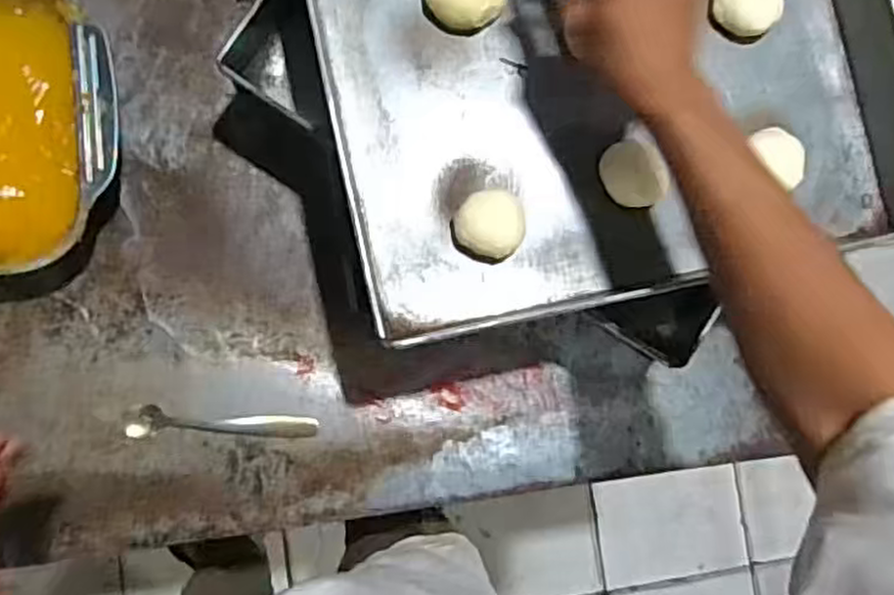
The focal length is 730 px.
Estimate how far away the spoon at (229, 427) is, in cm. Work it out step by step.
Edge pixels: (126, 421), (319, 424)
Physical size parallel to the image plane ~ 17.3 cm
Apparent size = sqrt((319 - 126)**2 + (424 - 421)**2) = 193 px
Distance = focal length * physical size / apparent size = 730 * 17.3 / 193 = 65.4 cm
